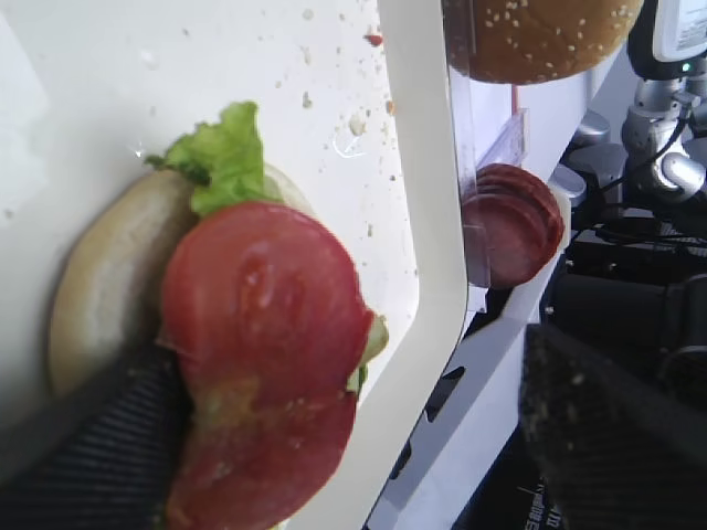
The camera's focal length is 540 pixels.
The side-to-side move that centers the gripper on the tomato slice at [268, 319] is 0.02m to the left.
